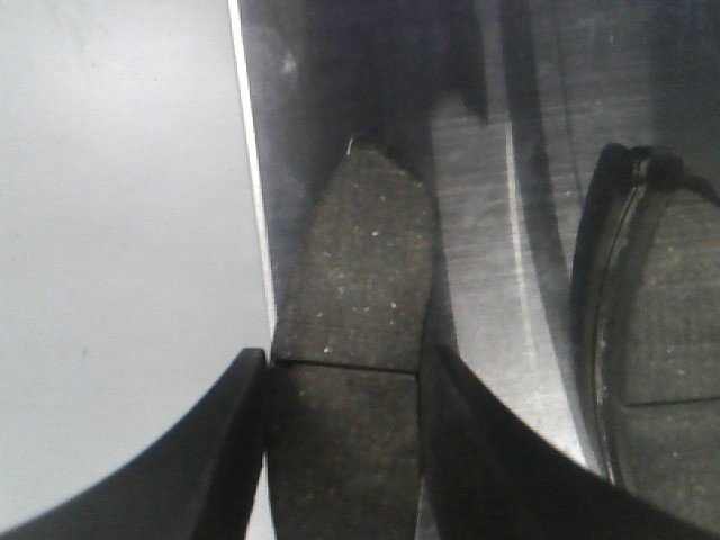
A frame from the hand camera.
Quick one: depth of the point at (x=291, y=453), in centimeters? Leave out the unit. 10.7
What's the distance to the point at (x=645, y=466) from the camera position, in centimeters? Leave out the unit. 14.3
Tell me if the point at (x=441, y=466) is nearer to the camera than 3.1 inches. No
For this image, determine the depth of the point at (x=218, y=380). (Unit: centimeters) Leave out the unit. 9.8
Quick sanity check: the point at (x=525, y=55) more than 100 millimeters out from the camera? Yes
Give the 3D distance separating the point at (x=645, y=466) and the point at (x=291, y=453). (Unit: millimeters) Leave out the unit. 95
